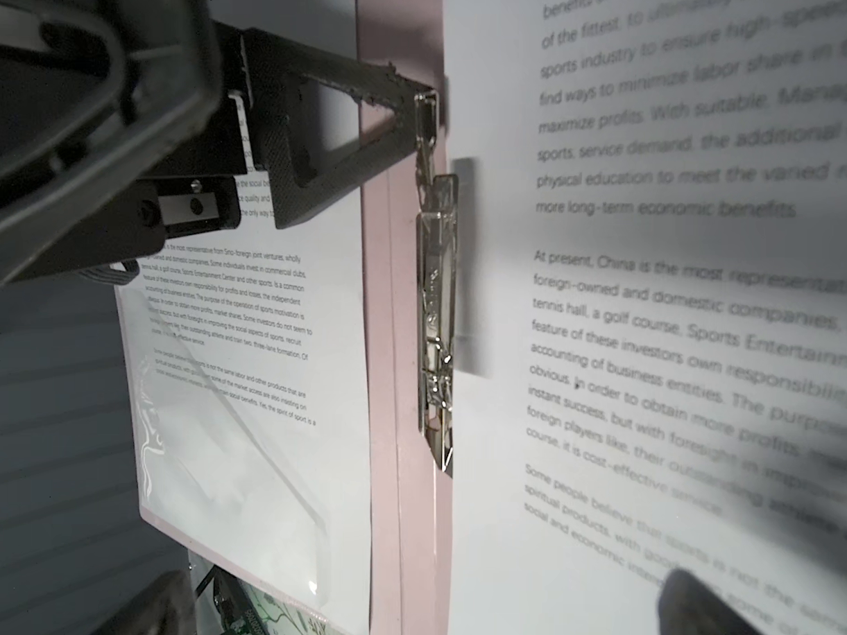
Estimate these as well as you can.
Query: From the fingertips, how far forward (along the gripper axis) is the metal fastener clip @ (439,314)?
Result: Projected onto the approach axis, the distance from the fingertips to the metal fastener clip @ (439,314) comes to 89 millimetres.
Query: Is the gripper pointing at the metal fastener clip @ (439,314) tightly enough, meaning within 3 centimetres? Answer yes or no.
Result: yes
